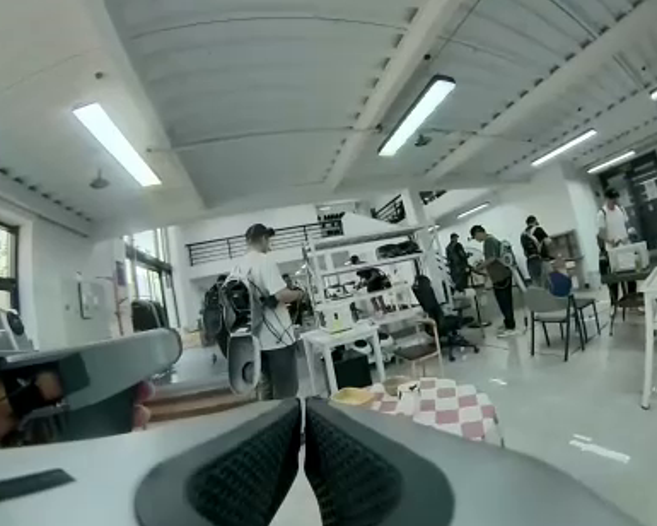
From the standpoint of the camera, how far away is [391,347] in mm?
3334

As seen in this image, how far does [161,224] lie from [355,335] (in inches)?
119.68

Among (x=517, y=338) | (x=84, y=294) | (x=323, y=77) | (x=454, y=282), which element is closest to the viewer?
(x=323, y=77)

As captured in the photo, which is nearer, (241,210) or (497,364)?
(497,364)

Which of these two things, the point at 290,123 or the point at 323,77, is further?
the point at 290,123

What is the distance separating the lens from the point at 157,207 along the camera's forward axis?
3156 millimetres

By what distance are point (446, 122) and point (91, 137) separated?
377.8 cm

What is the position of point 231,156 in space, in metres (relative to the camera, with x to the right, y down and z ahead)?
(-1.060, -1.186, 2.602)

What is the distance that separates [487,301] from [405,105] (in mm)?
4101

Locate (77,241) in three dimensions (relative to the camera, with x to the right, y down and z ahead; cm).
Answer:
(-344.2, -30.2, 262.8)

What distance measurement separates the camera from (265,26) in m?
1.270

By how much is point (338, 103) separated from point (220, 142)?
3.945 feet

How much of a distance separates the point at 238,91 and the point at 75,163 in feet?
5.801

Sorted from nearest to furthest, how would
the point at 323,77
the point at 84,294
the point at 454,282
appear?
the point at 323,77, the point at 84,294, the point at 454,282

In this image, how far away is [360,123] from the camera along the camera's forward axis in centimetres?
246.2

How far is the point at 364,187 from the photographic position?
4064 millimetres

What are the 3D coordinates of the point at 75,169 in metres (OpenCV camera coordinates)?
(-2.518, -0.954, 1.822)

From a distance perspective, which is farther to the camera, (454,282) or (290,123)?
(454,282)

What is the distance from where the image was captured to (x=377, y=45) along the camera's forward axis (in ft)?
5.269

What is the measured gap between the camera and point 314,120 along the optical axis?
239.0 centimetres

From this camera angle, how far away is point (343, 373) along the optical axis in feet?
7.781

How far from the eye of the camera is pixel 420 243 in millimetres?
4094

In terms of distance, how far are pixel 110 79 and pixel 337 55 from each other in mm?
1628
